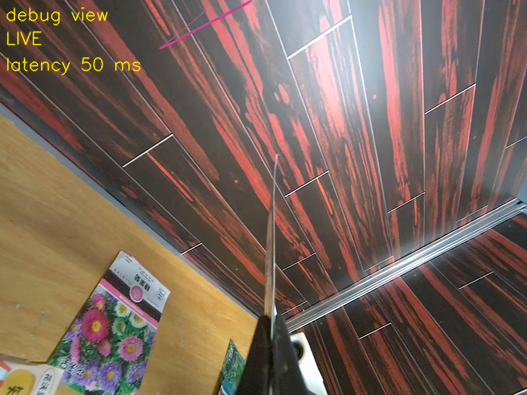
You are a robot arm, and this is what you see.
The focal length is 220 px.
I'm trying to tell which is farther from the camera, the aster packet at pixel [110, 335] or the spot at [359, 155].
spot at [359, 155]
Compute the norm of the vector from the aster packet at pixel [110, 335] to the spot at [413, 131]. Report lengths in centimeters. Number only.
62.9
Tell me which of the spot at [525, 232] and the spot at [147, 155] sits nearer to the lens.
spot at [147, 155]
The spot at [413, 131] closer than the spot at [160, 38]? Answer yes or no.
no
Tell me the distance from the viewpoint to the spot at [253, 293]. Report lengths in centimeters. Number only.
68.7
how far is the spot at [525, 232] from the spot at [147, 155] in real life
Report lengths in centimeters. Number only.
104.7
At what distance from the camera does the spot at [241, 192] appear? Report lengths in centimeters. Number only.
47.0
